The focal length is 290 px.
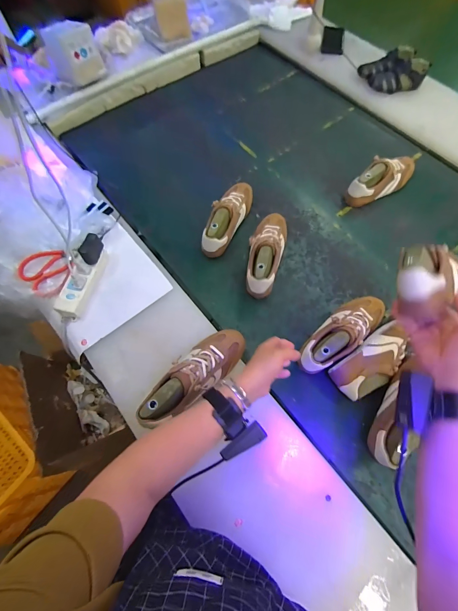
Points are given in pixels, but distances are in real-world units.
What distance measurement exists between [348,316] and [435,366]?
0.235 metres

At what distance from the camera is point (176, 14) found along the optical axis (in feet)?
3.130

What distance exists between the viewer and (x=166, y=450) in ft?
1.240

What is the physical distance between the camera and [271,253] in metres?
0.647

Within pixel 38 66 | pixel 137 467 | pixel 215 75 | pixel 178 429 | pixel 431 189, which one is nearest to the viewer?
pixel 137 467

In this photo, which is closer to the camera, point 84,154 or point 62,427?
point 84,154

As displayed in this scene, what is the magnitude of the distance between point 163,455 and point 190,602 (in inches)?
6.41

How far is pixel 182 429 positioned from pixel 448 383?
347mm

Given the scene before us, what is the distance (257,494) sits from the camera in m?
0.503

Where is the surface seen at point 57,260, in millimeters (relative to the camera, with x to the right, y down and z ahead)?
(-393, -103, 661)

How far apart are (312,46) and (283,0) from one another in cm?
24.5

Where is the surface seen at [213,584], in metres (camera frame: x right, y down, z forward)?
(-0.013, 0.243, 0.252)

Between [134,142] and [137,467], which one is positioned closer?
[137,467]

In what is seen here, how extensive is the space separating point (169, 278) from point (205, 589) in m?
0.532

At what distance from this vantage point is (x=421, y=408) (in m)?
0.343

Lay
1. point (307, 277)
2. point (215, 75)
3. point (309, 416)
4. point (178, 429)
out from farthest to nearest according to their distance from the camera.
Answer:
point (215, 75)
point (307, 277)
point (309, 416)
point (178, 429)

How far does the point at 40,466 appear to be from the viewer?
89.3 centimetres

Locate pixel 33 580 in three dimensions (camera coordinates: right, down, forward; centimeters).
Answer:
(-14.2, 19.9, 20.9)

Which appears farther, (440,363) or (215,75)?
(215,75)

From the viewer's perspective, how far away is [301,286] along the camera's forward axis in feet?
2.319

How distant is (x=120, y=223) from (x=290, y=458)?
0.636 metres

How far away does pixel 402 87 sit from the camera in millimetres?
919

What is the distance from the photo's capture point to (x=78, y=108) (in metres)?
0.900
